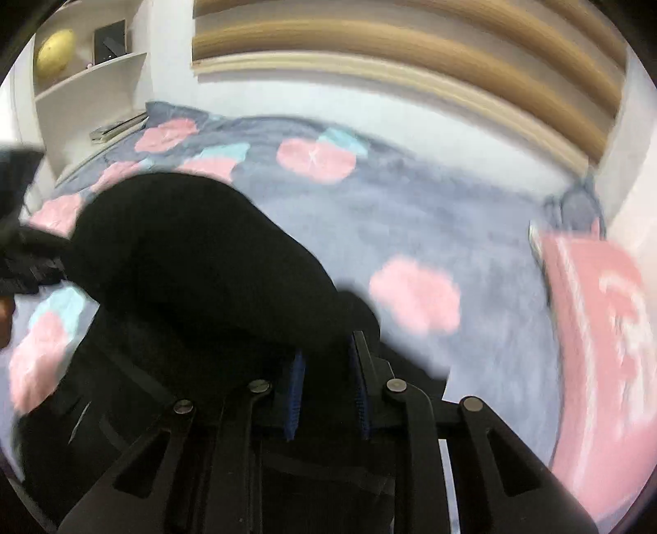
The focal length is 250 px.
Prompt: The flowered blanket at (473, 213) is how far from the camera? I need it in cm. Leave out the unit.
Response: 54.7

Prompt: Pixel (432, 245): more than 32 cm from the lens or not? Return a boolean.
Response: True

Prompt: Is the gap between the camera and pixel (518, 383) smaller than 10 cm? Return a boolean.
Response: False

